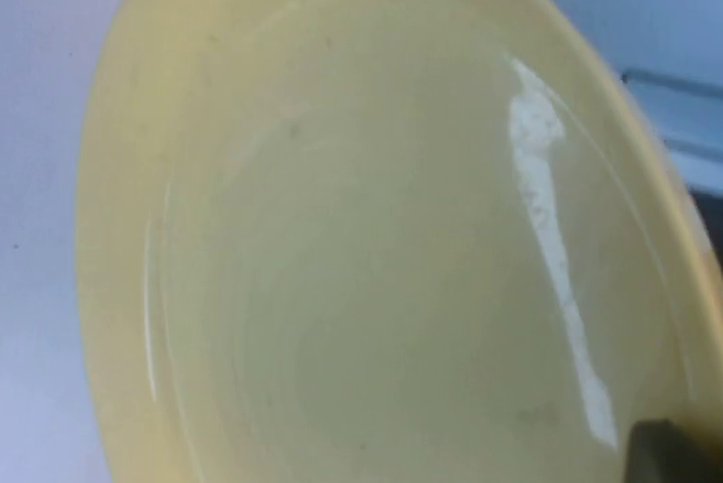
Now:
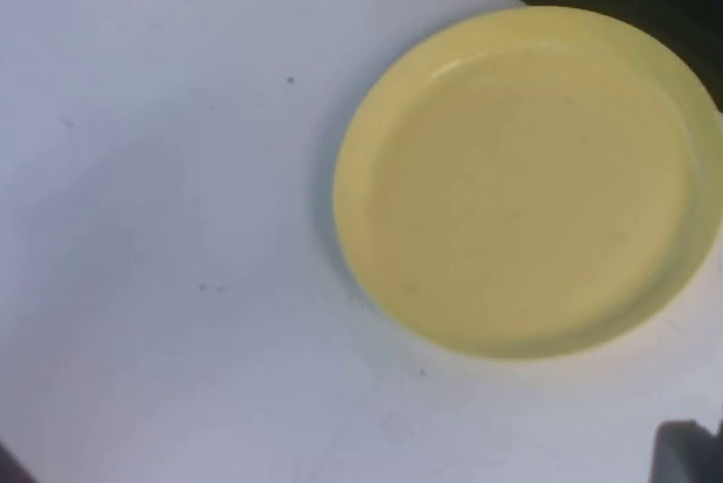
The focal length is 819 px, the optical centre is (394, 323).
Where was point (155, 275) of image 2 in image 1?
out of view
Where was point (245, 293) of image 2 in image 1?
out of view
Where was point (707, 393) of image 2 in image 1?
out of view
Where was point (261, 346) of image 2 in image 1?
out of view
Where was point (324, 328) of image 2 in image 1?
out of view
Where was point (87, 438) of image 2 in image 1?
out of view
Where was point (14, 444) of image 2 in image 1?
out of view
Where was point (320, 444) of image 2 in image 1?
out of view
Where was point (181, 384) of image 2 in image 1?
out of view
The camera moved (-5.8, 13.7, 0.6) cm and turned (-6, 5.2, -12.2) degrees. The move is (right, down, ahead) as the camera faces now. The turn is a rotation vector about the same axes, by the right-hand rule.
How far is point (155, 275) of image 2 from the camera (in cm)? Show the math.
In image 1: out of view, so can't triangulate
Depth by eye: about 43.8 cm
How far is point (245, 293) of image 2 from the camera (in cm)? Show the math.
In image 1: out of view, so can't triangulate
Depth by eye: about 42.6 cm
